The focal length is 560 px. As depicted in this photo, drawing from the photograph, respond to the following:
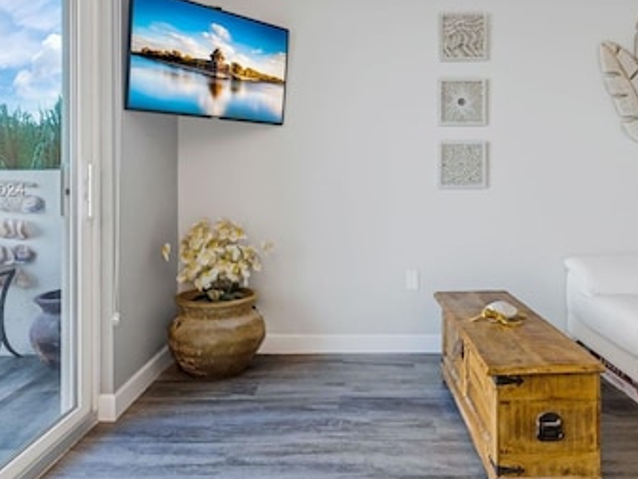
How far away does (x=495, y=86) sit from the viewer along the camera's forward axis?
3.37m

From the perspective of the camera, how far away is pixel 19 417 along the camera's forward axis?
7.54 feet

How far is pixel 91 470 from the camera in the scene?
234 centimetres

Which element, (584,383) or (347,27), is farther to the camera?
(347,27)

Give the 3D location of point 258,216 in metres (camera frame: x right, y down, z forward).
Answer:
(-0.36, -0.15, 3.60)

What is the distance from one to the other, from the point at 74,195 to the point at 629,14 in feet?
10.8

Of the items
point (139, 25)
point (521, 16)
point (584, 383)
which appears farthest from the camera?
point (521, 16)

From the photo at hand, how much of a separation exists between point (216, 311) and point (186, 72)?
1.27m

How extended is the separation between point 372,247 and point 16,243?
1985 mm

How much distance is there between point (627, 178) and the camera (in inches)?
132

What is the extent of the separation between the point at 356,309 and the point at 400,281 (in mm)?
328

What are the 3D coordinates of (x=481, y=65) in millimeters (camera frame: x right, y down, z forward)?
(1026, -1096, 3364)

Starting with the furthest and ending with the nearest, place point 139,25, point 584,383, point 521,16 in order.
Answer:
1. point 521,16
2. point 139,25
3. point 584,383

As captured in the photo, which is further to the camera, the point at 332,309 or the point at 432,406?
the point at 332,309

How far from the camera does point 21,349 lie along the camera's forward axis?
225 cm

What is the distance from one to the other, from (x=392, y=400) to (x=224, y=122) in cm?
194

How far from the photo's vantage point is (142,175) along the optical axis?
10.1 feet

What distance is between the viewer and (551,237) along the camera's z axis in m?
3.44

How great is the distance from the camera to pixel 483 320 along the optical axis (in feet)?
8.20

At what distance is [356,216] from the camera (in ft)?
11.6

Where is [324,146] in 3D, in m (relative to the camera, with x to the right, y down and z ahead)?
(0.05, -0.59, 3.52)

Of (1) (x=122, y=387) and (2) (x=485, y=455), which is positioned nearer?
(2) (x=485, y=455)

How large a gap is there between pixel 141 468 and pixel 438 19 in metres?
2.84
